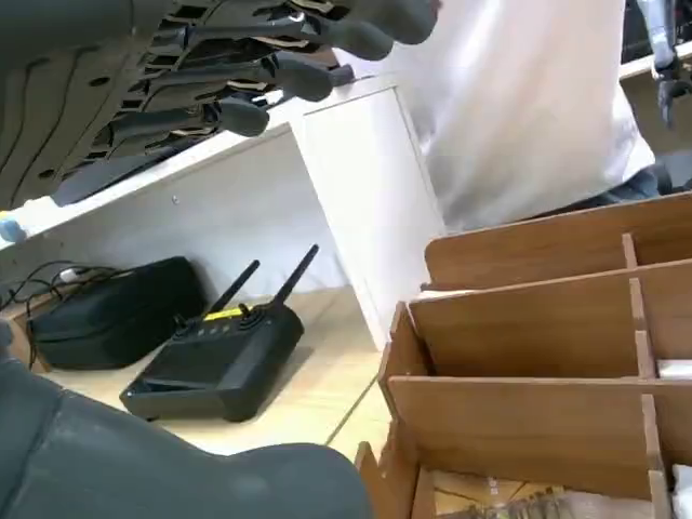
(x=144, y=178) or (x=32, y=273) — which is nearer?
(x=144, y=178)

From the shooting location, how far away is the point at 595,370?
0.212 metres

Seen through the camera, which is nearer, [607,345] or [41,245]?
[607,345]

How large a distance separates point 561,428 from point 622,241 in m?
0.088

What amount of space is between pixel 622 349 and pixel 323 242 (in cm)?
46.5

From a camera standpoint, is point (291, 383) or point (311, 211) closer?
point (291, 383)

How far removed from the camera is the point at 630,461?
6.83 inches

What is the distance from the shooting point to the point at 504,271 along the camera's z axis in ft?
0.792

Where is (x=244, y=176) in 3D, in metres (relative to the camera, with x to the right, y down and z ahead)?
(-0.145, -0.118, 0.664)

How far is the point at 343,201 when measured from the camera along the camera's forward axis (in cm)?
40.9

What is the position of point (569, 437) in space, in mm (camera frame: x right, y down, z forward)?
(84, 67, 180)

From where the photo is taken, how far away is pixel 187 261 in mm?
777

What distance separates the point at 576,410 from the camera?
174 mm

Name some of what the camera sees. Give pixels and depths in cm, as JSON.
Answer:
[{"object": "black router", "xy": [217, 362], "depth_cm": 44.3}, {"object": "wooden divider box", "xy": [530, 336], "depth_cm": 21.7}]

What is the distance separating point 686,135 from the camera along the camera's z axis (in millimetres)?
2216

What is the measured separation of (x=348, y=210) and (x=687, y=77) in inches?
74.59

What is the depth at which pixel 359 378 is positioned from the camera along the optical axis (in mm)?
411

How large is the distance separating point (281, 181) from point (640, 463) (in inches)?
21.10
